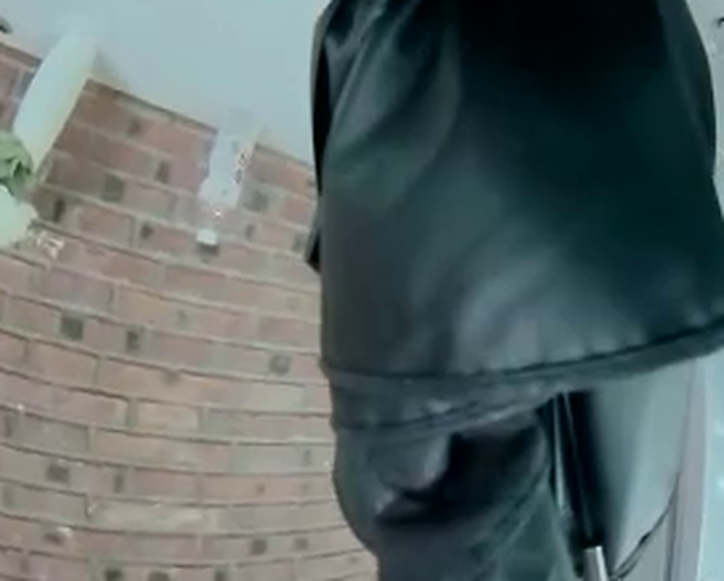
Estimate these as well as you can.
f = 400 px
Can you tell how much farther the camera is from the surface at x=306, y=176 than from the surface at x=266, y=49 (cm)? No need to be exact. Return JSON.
{"answer_cm": 34}

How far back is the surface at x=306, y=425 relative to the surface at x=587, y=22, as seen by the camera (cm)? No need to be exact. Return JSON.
{"answer_cm": 75}

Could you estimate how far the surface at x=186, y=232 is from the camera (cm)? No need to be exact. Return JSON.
{"answer_cm": 73}

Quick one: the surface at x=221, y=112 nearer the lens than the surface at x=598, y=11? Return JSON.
{"answer": false}

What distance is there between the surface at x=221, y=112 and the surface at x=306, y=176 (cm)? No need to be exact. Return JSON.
{"answer_cm": 21}

